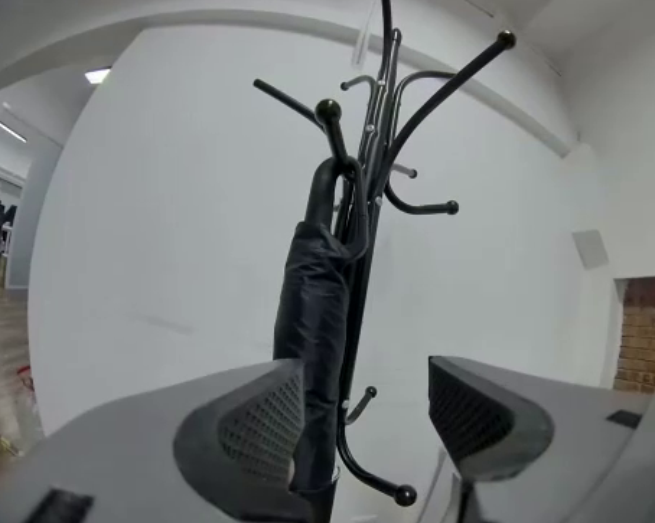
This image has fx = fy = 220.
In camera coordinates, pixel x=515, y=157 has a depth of 72 cm.
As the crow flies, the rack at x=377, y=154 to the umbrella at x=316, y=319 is 21 cm.
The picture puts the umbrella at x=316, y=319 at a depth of 19 cm.
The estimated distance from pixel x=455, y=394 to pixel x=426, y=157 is 77 cm.
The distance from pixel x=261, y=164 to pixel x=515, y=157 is 109 cm.
